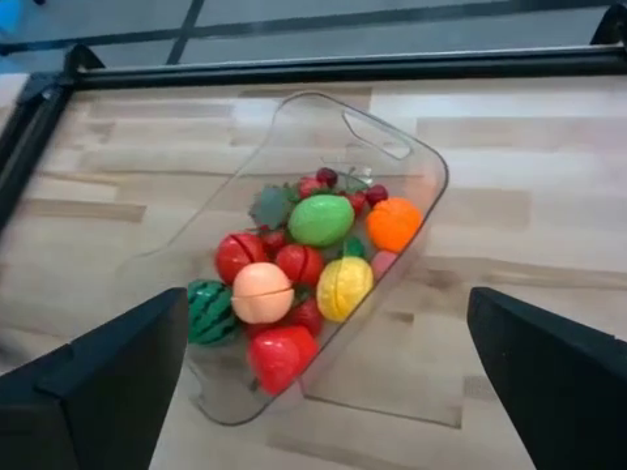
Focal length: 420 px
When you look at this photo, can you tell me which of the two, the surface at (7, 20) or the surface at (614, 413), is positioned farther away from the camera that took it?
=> The surface at (7, 20) lies farther out.
